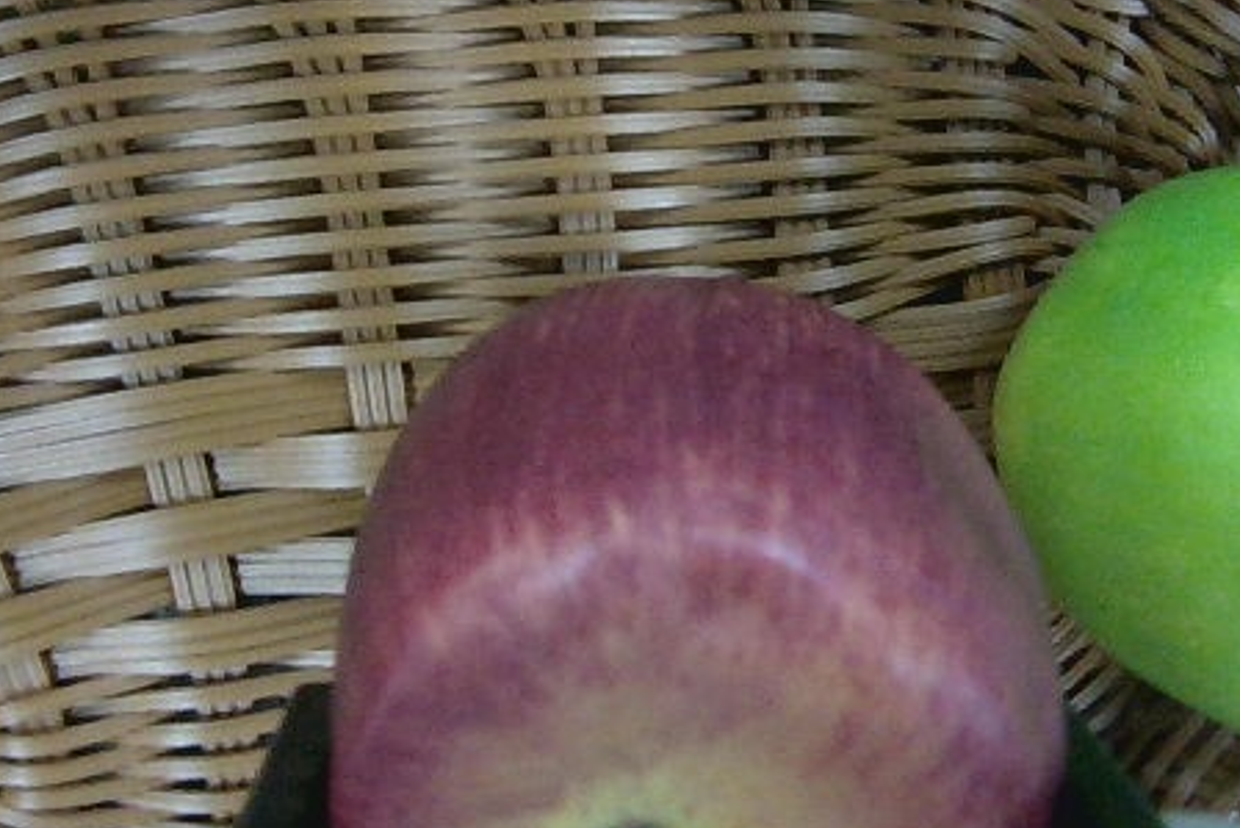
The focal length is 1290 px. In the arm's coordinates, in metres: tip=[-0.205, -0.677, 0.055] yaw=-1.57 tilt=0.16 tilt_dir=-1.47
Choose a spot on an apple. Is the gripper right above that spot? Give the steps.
Apple: pixel (696, 660)
Where the gripper would land: (666, 732)
Error right in the image: about -0.008 m (as if seen from straight overhead; perspective puts the point's pixel right of the landing spot)
Error up in the image: about 0.028 m
Image right, in the arm's axes = (cos(yaw), sin(yaw)) = (cos(-1.57), sin(-1.57)) = (0.001, -1.000)
Image up, in the arm's axes = (-sin(yaw), cos(yaw)) = (1.000, 0.001)
Move = error right * image right + error up * image up = -0.008 * (0.001, -1.000) + 0.028 * (1.000, 0.001) = (0.028, 0.008) m
New position = tip + move = (-0.205, -0.677) + (0.028, 0.008) = (-0.177, -0.669) m
Distance to move = sqrt(0.028^2 + 0.008^2) = 0.029 m
Lined up (within 0.02 m)? 0.029 >= 0.02, so no
